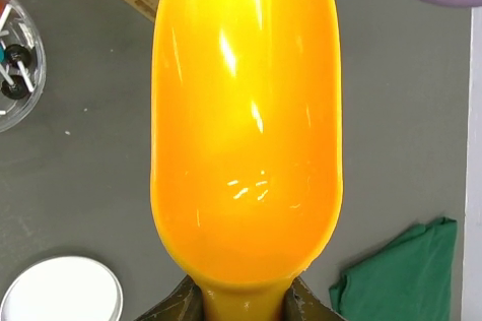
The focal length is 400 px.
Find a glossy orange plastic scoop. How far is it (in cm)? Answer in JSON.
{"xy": [248, 69], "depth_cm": 10.3}
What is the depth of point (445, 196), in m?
0.576
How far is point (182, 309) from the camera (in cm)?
9.9
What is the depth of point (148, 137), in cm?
31.3
